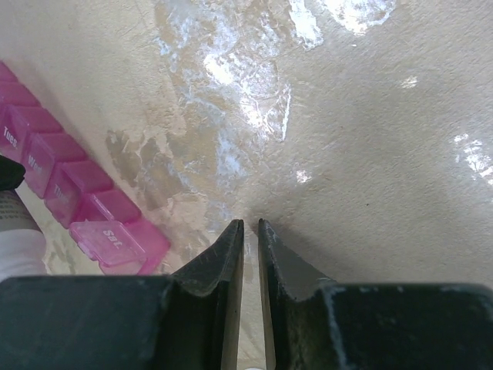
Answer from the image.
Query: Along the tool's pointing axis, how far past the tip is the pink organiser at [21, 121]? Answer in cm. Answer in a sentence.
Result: The approach depth from the fingertips to the pink organiser at [21, 121] is about 7.1 centimeters.
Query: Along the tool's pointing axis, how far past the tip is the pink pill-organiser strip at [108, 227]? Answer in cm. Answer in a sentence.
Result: The approach depth from the fingertips to the pink pill-organiser strip at [108, 227] is about 0.9 centimeters.
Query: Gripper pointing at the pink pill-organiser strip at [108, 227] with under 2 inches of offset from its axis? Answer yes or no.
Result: no
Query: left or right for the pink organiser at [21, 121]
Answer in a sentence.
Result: To center on the pink organiser at [21, 121], the arm must translate left.
